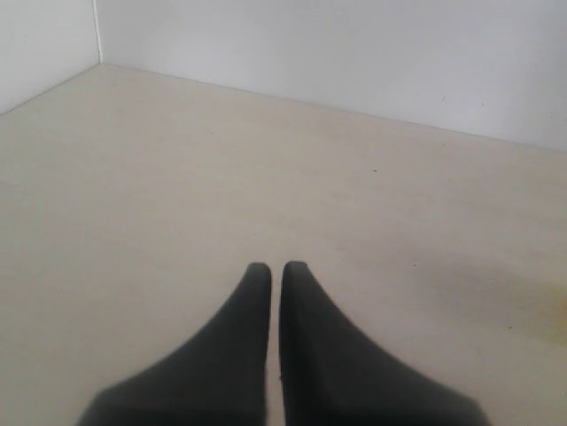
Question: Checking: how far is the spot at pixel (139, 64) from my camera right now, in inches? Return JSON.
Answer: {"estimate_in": 28.1}

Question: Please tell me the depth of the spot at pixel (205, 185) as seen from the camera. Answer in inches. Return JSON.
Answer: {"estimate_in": 18.6}

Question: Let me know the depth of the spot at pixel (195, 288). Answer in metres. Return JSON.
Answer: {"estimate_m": 0.351}

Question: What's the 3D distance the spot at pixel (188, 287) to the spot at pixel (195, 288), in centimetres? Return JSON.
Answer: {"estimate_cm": 0.6}

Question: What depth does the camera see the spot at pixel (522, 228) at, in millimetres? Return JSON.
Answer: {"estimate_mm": 462}

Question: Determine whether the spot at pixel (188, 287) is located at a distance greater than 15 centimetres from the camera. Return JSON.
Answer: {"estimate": true}

